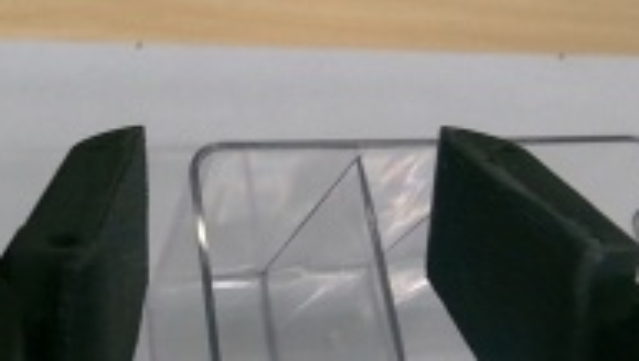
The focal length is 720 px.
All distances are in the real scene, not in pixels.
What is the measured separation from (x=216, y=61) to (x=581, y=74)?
6.83 inches

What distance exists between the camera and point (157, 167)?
269 mm

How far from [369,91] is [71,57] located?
125 mm

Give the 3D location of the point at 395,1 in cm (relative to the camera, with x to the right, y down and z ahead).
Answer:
(3.6, -8.8, 36.1)

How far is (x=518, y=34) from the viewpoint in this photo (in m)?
0.38

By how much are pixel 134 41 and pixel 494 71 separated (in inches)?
6.39

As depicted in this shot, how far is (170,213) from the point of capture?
0.26 meters

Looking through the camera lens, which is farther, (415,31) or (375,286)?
(415,31)

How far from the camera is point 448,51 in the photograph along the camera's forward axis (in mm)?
333

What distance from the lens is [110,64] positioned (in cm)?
28.1

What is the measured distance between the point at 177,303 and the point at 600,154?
0.20 meters

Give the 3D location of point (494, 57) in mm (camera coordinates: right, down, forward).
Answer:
(79, -56, 340)

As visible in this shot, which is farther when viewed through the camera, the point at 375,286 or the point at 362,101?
the point at 362,101

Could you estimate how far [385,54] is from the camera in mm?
322

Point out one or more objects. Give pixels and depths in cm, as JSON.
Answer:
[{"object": "box", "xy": [319, 312], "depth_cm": 26.5}]

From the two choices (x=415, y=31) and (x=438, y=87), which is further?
(x=415, y=31)

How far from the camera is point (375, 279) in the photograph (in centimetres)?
27.7

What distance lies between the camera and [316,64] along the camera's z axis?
30.9 cm
